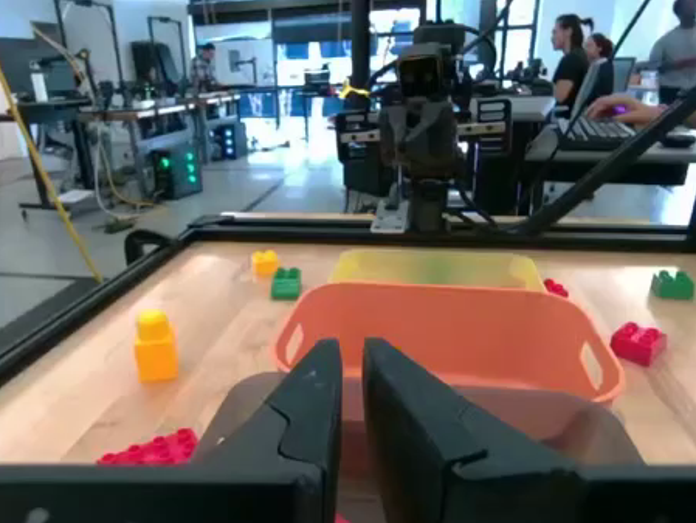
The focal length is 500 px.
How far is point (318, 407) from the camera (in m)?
0.074
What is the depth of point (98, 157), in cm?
410.0
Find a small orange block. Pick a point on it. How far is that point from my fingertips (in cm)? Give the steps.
Where the fingertips would meet: pixel (353, 370), depth ≈ 11.0 cm
Small orange block: pixel (155, 353), depth ≈ 42.4 cm
Ahead = object depth − fingertip depth = 42.4 − 11.0 = 31.4 cm
Right of the fingertips ≈ -13.8 cm
Down from the fingertips ≈ 4.0 cm
Distance = √(ahead² + right² + down²) = √(31.4² + (-13.8)² + 4.0²) = 34.5 cm
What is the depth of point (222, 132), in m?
4.578
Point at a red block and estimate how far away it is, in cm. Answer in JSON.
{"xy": [637, 345], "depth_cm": 42.6}
